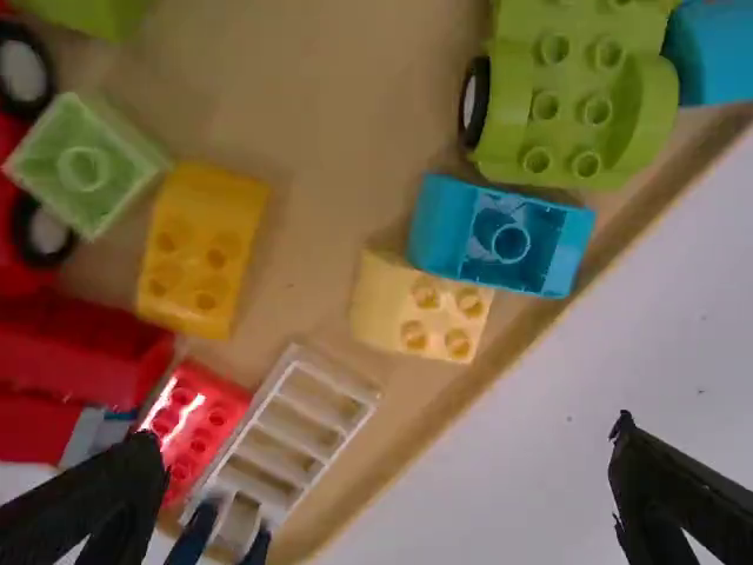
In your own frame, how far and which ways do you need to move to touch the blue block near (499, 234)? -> right by 0.038 m, then up by 0.020 m, then forward by 0.077 m
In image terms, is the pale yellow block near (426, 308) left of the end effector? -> no
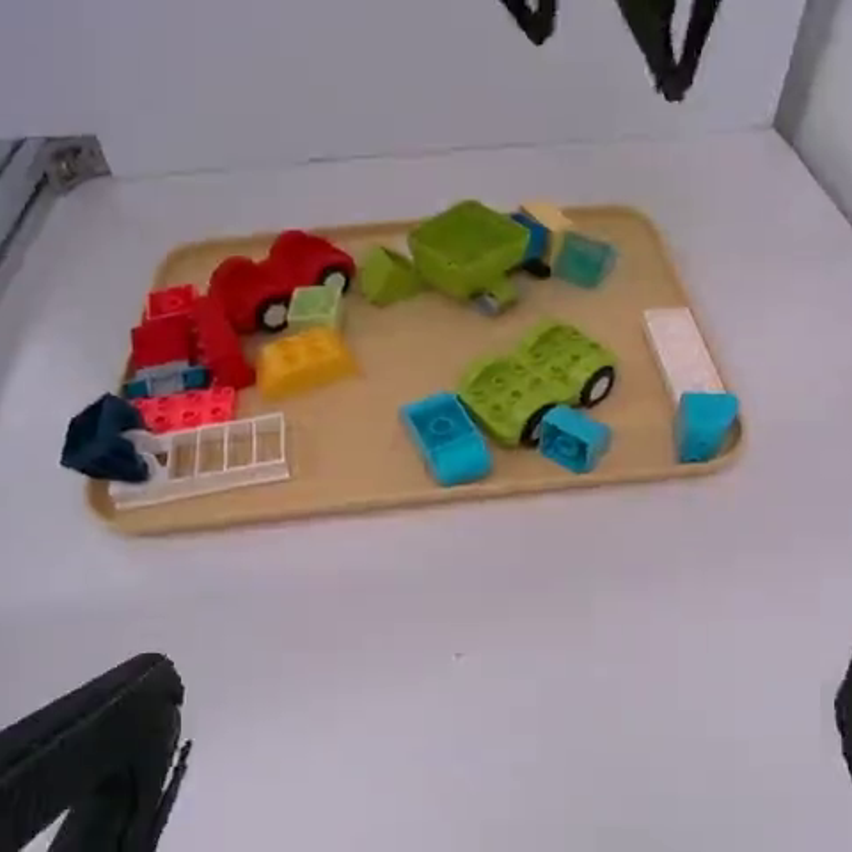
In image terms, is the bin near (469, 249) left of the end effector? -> yes
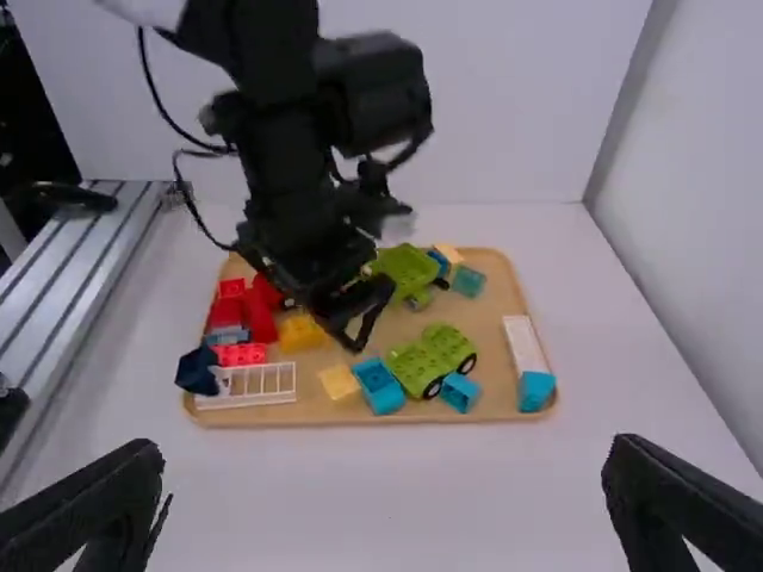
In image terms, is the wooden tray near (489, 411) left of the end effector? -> no
